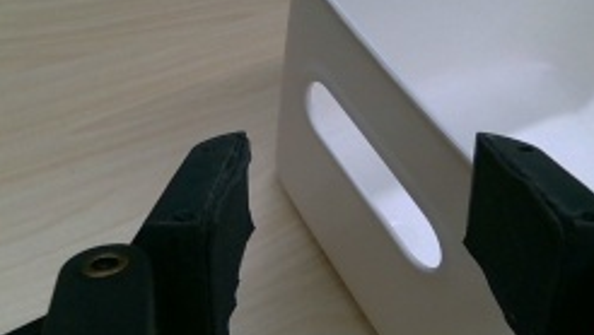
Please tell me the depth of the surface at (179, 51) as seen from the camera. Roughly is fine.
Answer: 14in.
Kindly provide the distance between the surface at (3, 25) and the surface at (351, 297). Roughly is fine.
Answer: 11in.
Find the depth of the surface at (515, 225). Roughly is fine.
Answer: 3in.
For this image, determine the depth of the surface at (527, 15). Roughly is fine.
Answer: 13in.
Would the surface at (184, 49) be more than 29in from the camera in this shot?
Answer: No.
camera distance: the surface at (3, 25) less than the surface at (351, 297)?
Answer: No.
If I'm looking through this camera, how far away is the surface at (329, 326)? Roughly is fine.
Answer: 10in.
